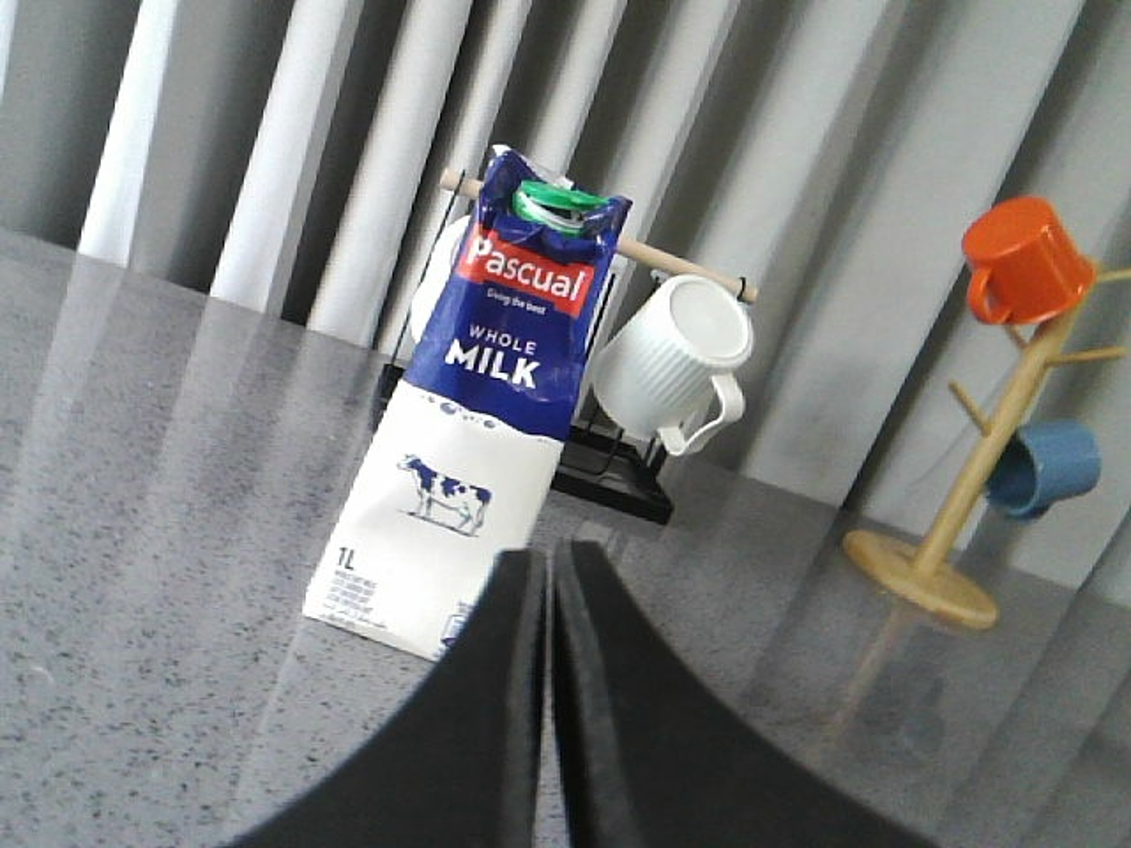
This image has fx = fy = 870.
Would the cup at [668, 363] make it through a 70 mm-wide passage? no
